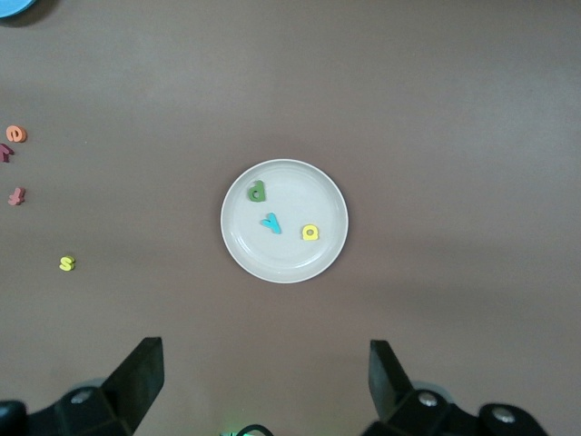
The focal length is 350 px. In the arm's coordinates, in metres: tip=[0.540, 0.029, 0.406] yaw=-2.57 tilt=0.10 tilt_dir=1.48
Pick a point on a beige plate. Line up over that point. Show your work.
Beige plate: pixel (283, 263)
Going straight down, the gripper lands at: (298, 208)
Offset right in the picture: about -0.025 m
Offset up in the picture: about -0.092 m
Picture right, in the arm's axes = (cos(yaw), sin(yaw)) = (cos(-2.57), sin(-2.57)) = (-0.841, -0.541)
Picture up, in the arm's axes = (-sin(yaw), cos(yaw)) = (0.541, -0.841)
Move = offset right * picture right + offset up * picture up = -0.025 * (-0.841, -0.541) + (-0.092) * (0.541, -0.841) = (-0.029, 0.091) m
Goal = tip + move = (0.540, 0.029) + (-0.029, 0.091) = (0.511, 0.120) m
Distance to move = sqrt((-0.029)^2 + 0.091^2) = 0.096 m
Lined up before the move (within 0.02 m)? 0.096 >= 0.02, so no
